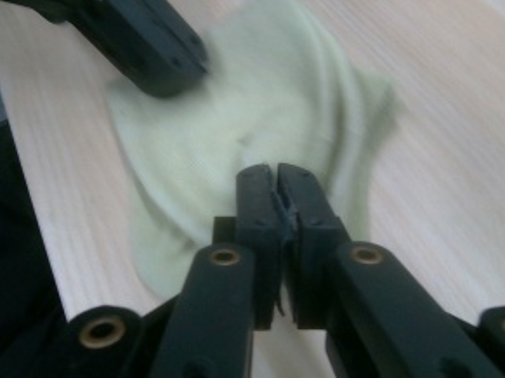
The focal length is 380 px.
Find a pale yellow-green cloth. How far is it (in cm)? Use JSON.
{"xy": [285, 106], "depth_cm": 12.1}
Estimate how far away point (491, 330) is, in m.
0.053
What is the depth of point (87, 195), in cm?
14.0
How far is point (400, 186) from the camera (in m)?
0.124
